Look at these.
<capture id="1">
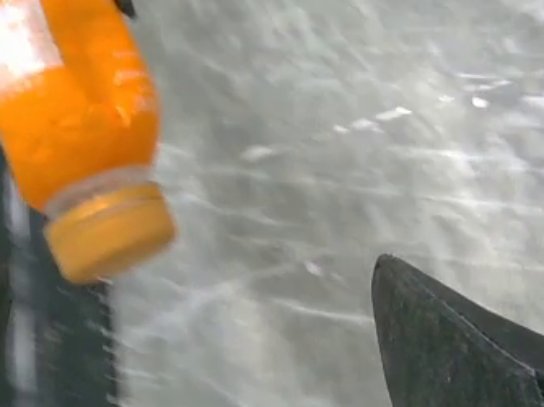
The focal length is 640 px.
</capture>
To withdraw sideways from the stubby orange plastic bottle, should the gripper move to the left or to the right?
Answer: Right.
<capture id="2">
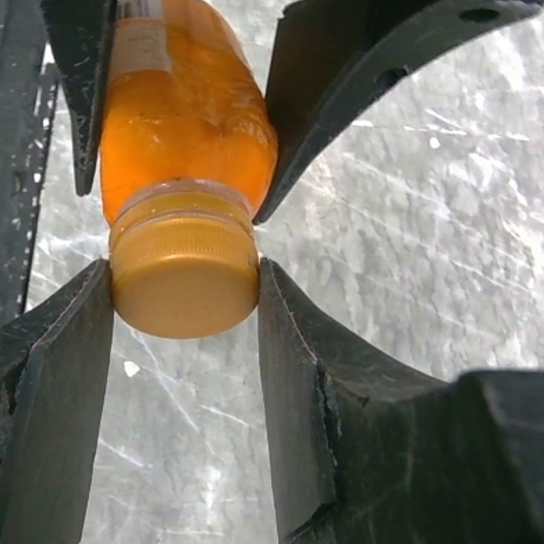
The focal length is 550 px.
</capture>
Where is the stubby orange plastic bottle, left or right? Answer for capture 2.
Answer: Left.
